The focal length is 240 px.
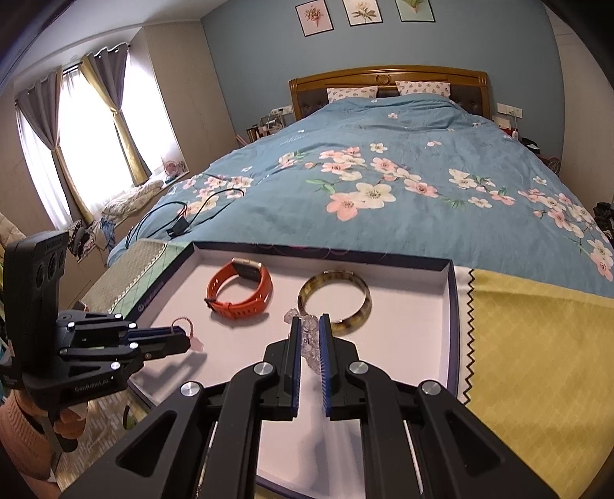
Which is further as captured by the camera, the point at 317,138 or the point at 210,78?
the point at 210,78

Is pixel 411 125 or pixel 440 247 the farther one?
pixel 411 125

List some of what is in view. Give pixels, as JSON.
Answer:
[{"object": "amber bangle", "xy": [334, 299]}, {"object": "clear bead strand", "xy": [307, 338]}]

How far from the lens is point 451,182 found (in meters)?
0.529

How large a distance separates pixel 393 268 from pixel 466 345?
9.1 cm

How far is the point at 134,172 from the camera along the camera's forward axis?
181.8 centimetres

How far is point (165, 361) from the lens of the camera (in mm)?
186

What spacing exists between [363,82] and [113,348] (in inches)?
87.61

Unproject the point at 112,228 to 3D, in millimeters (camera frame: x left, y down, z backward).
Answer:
(1706, -321, -1508)

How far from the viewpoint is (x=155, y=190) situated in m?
1.843

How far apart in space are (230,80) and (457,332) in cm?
306.7

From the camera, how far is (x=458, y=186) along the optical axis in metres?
0.507

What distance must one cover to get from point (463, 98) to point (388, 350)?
206.7 cm

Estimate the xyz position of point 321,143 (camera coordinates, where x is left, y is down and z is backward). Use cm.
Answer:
(-4.5, -43.1, -75.2)

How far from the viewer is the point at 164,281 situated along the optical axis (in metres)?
0.249

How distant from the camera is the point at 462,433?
45mm

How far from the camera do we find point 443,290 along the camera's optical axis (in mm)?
178

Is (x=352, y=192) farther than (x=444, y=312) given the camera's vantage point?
Yes
